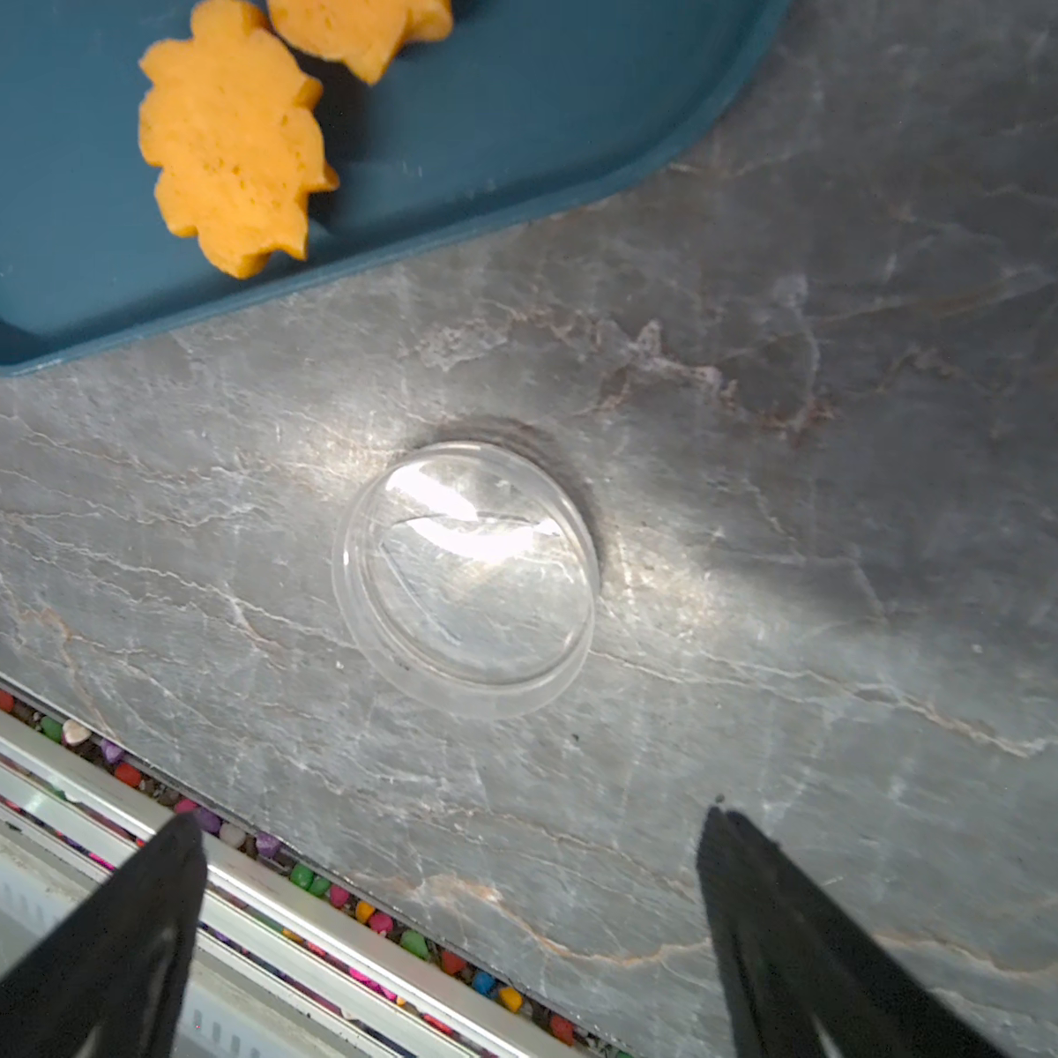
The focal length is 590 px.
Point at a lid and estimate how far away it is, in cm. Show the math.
Pixel: (467, 567)
Opposite edges: (339, 551), (595, 603)
Span in pixels = sqrt((595 - 339)^2 + (603 - 551)^2) = 261 px
True span ≈ 6.8 cm
Distance = focal length * true span / span in pixels = 590 * 6.8 / 261 = 15.4 cm
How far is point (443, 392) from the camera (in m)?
0.136
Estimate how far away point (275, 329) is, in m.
0.144
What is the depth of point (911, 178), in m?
0.096
